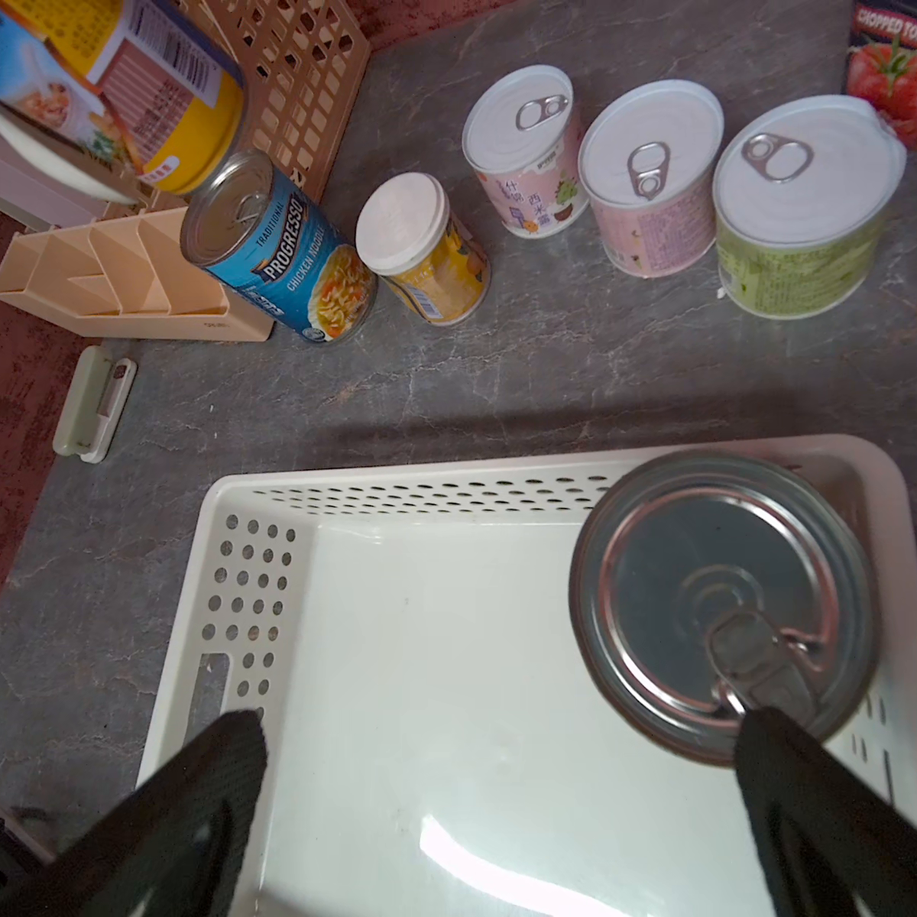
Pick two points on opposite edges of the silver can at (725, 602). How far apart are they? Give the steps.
Physical span ≈ 8.6 cm
Edge pixels: (579, 644), (869, 562)
Span in pixels = √((869 - 579)² + (644 - 562)²) = 301 px
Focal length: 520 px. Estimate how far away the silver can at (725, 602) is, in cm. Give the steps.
Depth = focal length · physical span / span in pixels = 520 · 8.6 / 301 = 14.9 cm
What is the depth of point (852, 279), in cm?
25.6
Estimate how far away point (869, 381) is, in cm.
25.3
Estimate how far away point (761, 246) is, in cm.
23.5
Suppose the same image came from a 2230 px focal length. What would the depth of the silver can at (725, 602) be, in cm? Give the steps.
Depth = focal length · physical span / span in pixels = 2230 · 8.6 / 301 = 63.7 cm
